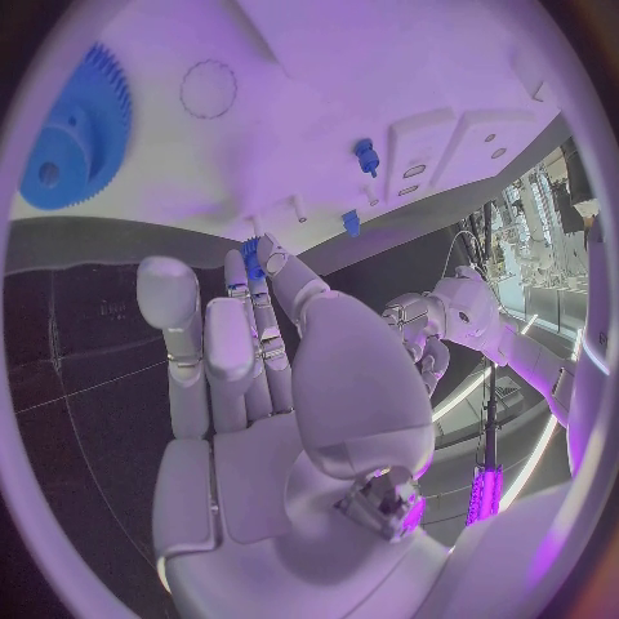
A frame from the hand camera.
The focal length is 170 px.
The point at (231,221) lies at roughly 14.5 centimetres from the camera.
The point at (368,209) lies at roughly 21.9 centimetres from the camera.
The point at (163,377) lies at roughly 49.0 centimetres from the camera.
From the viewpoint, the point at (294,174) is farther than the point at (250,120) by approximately 5.3 centimetres.
